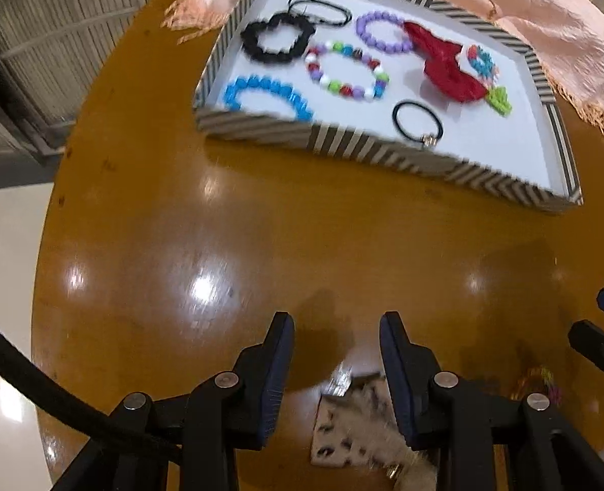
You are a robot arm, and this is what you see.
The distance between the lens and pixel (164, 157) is 0.201 m.
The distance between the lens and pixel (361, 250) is 0.198 m.
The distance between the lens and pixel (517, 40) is 0.250 m.
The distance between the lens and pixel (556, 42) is 0.251 m.
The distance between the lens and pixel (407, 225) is 0.207 m.
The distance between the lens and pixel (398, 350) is 0.091 m.
